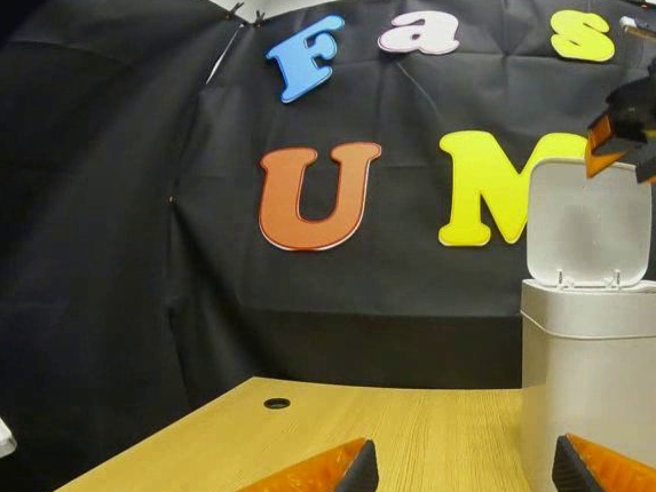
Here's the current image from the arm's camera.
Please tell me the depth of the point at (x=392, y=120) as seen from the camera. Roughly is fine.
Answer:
roughly 82 centimetres
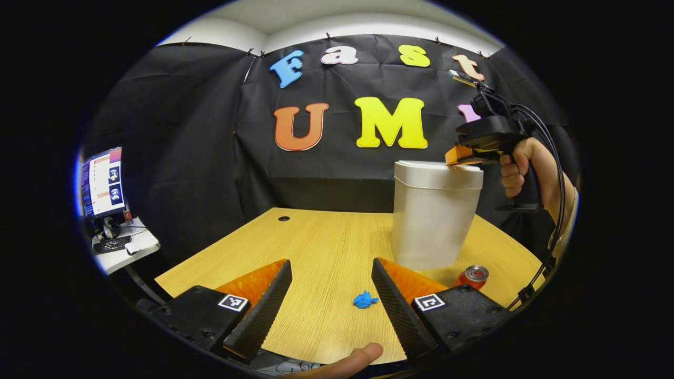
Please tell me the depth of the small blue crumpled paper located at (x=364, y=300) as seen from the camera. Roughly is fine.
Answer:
roughly 23 centimetres
